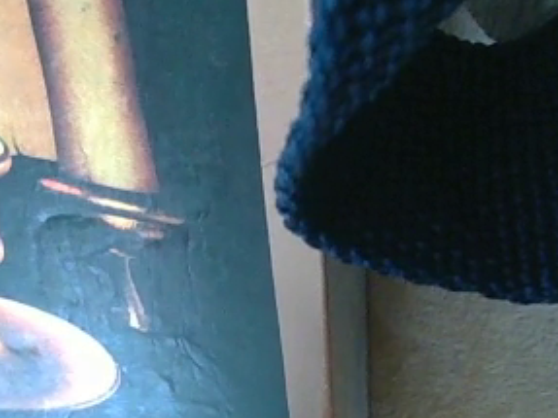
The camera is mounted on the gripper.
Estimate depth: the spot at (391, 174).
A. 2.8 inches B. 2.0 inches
A
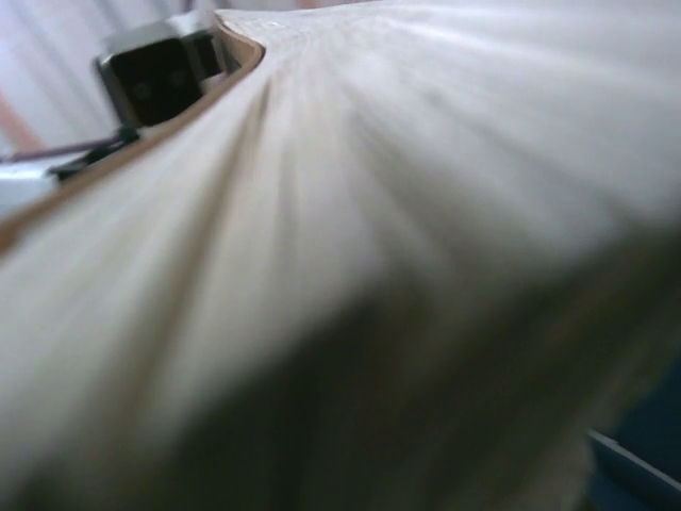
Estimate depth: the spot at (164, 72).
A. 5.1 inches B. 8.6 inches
B
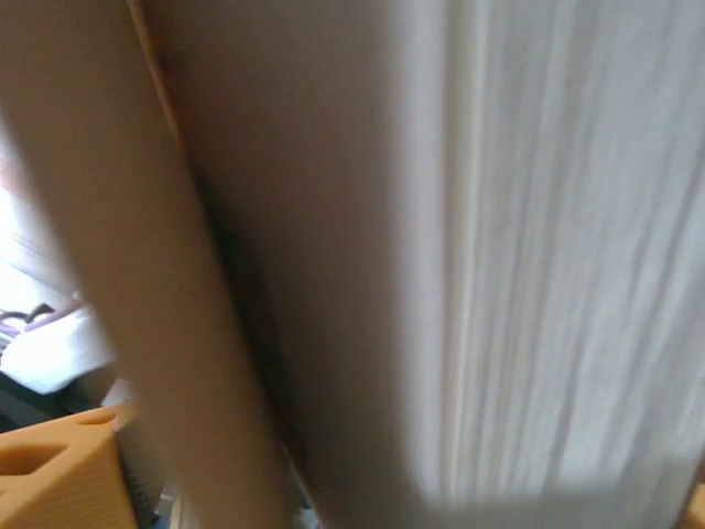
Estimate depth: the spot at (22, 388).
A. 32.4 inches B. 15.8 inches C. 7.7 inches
B
